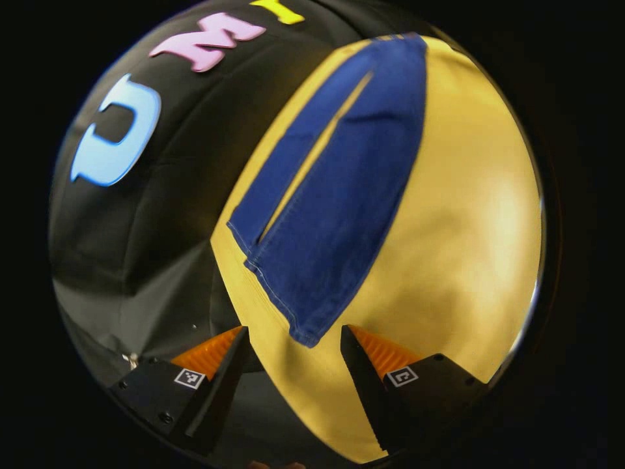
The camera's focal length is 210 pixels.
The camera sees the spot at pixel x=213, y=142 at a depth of 45 centimetres.
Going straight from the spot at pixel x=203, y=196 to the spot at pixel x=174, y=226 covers 13 centimetres.
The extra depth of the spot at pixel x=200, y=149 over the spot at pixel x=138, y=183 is 9 centimetres.
